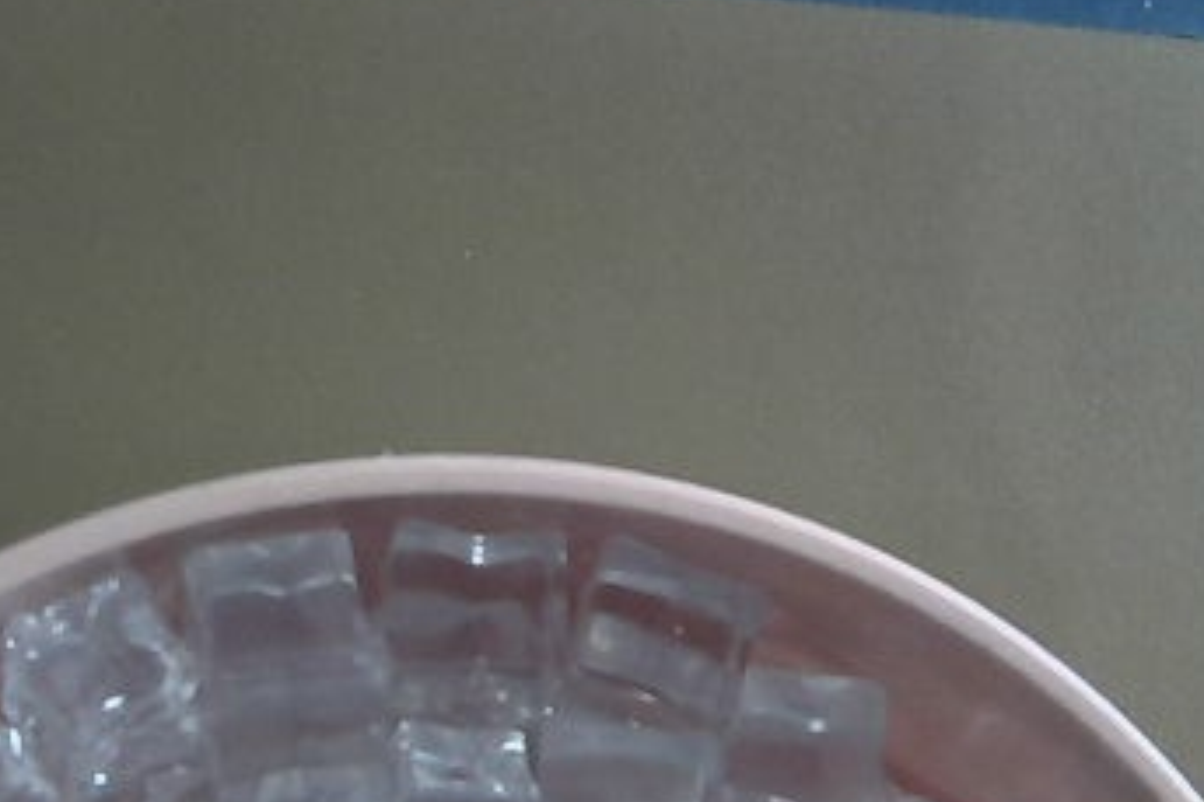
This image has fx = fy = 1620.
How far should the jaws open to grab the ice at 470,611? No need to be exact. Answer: Roughly 1 inch
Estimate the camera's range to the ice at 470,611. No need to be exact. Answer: Roughly 8 inches
